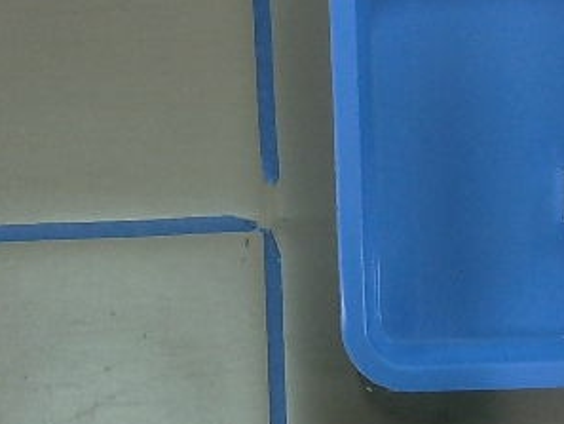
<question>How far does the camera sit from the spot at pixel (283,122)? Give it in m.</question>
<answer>0.526</answer>
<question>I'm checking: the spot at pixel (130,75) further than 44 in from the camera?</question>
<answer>Nope</answer>
